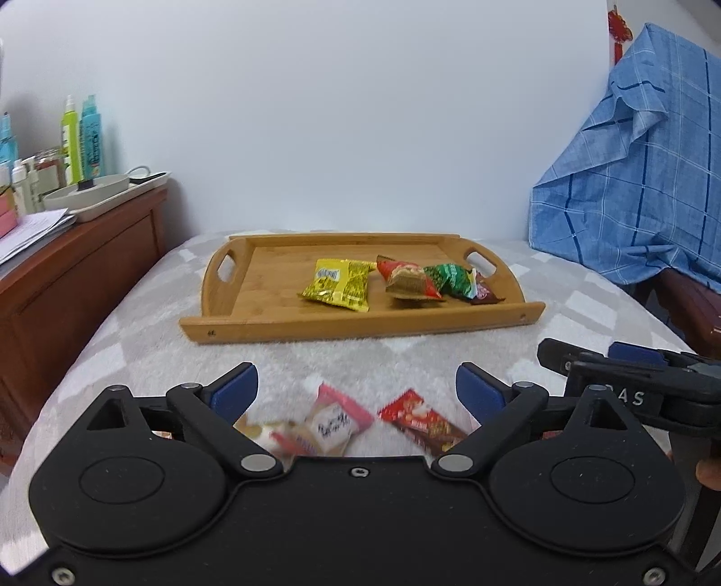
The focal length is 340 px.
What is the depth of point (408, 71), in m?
0.57
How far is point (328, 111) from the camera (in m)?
0.59
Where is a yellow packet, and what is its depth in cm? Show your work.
Location: (338, 284)
Edge pixels: (313, 278), (367, 287)
Size in pixels = sqrt((367 - 313)**2 + (287 - 278)**2) = 55 px
Physical size ~ 6.2 cm
Distance = focal length * physical size / size in pixels = 340 * 6.2 / 55 = 38.3 cm
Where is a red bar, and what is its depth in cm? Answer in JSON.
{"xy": [423, 419], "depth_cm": 21.9}
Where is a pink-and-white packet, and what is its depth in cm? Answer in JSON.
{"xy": [335, 422], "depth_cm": 20.4}
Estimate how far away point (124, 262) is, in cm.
43.7
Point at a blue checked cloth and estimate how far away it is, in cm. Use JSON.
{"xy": [631, 180], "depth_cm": 58.9}
